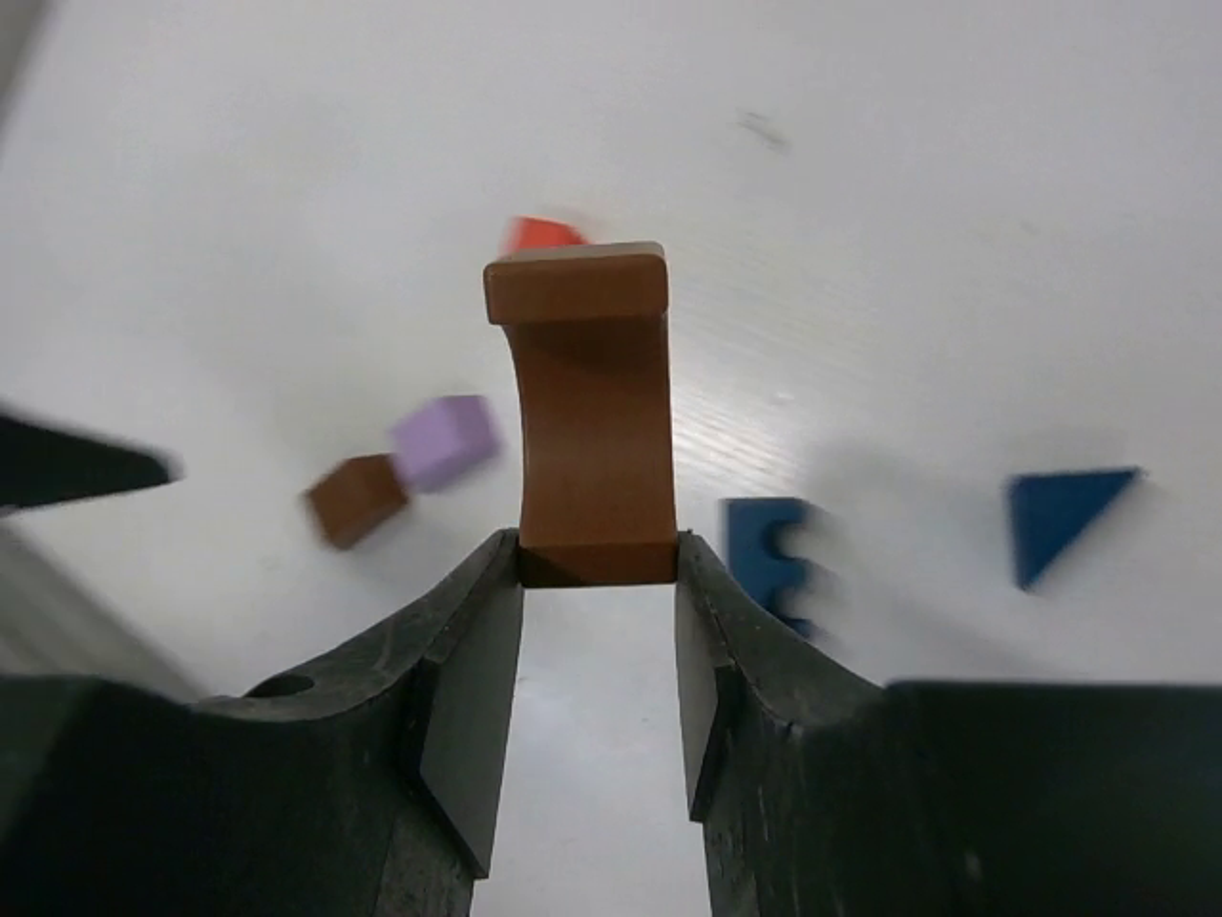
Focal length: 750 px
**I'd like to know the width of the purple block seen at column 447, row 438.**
52 mm or so.

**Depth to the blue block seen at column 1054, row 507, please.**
250 mm or so.

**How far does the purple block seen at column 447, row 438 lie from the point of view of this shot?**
Roughly 345 mm from the viewpoint.

